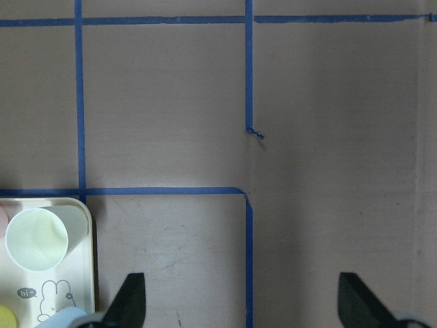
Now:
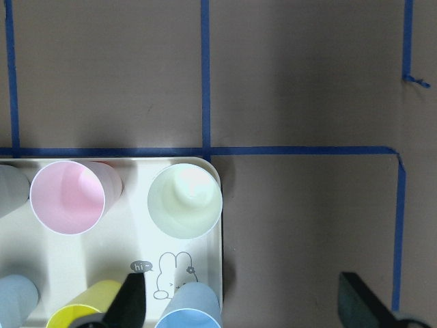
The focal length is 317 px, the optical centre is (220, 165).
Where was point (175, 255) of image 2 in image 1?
[56, 282]
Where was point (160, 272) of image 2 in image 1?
[42, 298]
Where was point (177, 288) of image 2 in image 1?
[57, 312]
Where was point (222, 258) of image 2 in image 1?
[94, 285]
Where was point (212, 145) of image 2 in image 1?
[86, 186]
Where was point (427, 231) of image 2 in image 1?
[274, 261]
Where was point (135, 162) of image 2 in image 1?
[20, 202]
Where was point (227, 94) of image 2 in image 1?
[98, 143]
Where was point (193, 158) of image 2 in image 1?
[66, 199]
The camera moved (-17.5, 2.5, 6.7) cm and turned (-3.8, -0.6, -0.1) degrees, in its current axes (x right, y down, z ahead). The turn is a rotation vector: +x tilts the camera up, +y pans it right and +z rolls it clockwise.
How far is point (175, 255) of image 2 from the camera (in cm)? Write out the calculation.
Same point in image 1: (56, 282)
Lens distortion: small
With the camera's turn undone = (56, 282) rotated by (3.8, 0.6, 0.1) degrees = (63, 258)
Disparity in x = 63 - 175 = -112 px
Pixels from centre = 63 - 220 = -157 px
Depth = (focal length * move right - pixels from centre * move ahead) / disparity = (317 * (-17.5) - (-157) * 6.7) / (-112) = (-5547.5 - (-1051.9)) / (-112) = -4495.6 / (-112) = 40.1 cm
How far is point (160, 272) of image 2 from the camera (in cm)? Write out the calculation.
Same point in image 1: (42, 298)
Lens distortion: small
With the camera's turn undone = (42, 298) rotated by (3.8, 0.6, 0.1) degrees = (50, 273)
Disparity in x = 50 - 160 = -110 px
Pixels from centre = 50 - 220 = -170 px
Depth = (focal length * move right - pixels from centre * move ahead) / disparity = (317 * (-17.5) - (-170) * 6.7) / (-110) = (-5547.5 - (-1139)) / (-110) = -4408.5 / (-110) = 40.1 cm
